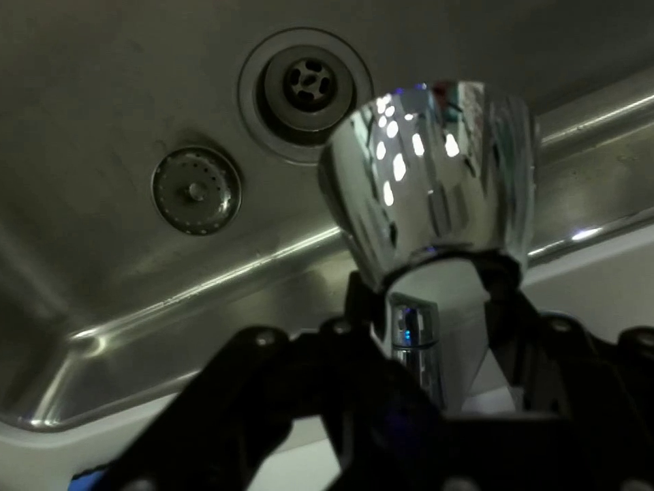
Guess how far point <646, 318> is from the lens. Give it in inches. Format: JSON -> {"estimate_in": 15.4}
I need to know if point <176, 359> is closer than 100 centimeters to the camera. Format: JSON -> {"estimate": true}
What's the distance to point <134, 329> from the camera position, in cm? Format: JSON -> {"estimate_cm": 51.9}
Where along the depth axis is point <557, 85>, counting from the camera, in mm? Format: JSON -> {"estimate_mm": 406}
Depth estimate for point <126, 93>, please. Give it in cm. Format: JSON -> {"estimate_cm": 42.2}
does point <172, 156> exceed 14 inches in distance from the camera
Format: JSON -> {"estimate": true}
